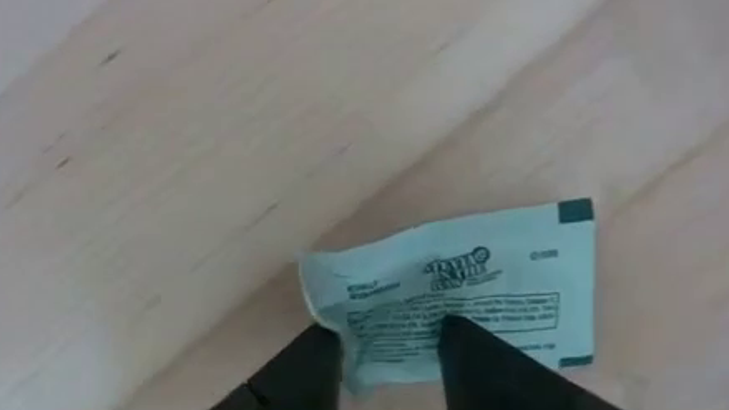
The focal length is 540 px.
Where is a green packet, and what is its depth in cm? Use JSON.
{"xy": [495, 268], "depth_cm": 10.3}
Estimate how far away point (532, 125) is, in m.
0.104
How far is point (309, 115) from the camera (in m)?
0.104
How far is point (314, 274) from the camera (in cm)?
10.7
